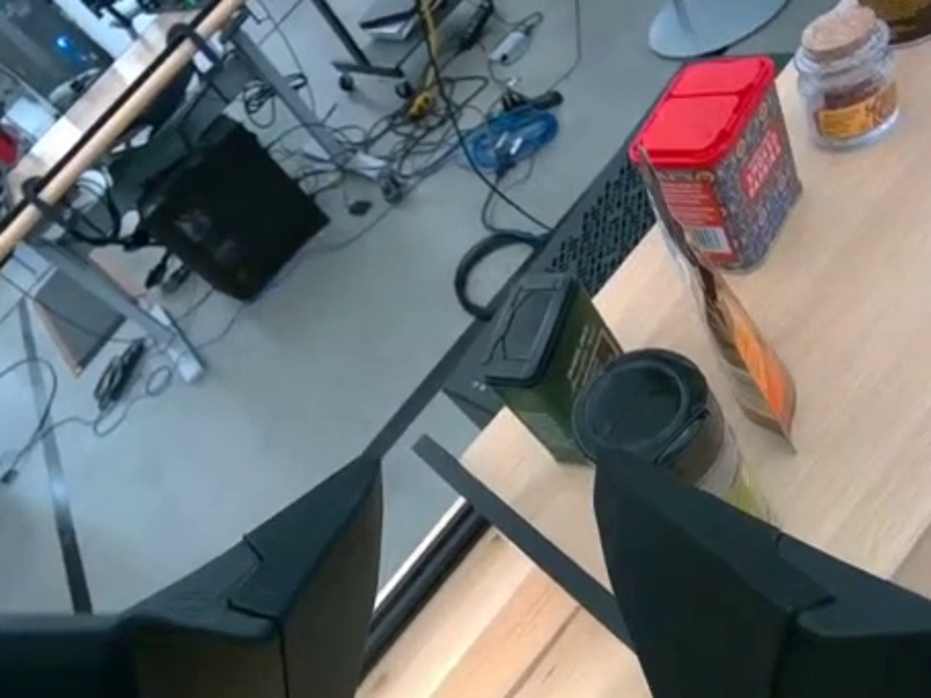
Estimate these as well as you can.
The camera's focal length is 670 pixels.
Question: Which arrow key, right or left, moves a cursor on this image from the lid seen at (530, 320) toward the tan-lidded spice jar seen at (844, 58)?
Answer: right

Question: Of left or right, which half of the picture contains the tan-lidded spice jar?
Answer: right

